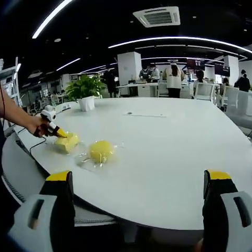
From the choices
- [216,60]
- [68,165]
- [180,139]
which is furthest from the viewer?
[216,60]

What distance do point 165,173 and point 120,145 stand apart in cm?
21.1

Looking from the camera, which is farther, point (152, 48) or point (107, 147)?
point (152, 48)

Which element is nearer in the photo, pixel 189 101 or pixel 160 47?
pixel 189 101

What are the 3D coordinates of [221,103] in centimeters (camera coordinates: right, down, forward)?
(226.5, -55.3, 188.7)

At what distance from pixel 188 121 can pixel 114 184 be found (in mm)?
505

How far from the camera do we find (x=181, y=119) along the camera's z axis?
1.934 ft

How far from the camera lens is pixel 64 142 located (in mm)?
408

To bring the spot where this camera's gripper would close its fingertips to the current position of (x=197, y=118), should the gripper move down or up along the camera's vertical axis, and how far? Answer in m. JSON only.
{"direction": "up", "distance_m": 0.096}

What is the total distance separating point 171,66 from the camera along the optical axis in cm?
232.7

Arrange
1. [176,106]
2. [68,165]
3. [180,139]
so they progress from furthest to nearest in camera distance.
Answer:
[176,106], [180,139], [68,165]

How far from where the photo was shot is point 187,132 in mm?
440

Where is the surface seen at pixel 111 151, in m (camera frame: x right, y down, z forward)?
(-0.048, 0.083, 0.357)

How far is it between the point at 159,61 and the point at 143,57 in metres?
0.976

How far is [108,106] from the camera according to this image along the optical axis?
1.052 m

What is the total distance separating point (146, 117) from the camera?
0.665 m

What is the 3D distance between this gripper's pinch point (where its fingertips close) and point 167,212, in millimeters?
133

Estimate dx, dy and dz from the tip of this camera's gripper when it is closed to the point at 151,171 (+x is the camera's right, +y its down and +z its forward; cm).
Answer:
(3.9, 7.1, 14.9)

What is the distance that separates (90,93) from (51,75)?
251.15 inches

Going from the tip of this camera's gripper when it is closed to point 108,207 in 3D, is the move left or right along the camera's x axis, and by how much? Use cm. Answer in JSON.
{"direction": "left", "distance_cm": 6.8}

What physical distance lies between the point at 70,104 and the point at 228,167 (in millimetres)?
1945

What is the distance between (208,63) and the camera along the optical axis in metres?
4.095

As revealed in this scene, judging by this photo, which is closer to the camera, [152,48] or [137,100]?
[137,100]

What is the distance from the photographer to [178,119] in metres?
0.595

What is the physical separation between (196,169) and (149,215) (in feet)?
0.588

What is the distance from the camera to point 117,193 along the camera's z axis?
8.76 inches

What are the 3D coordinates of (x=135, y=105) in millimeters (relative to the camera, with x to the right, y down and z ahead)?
(80, -178, 963)
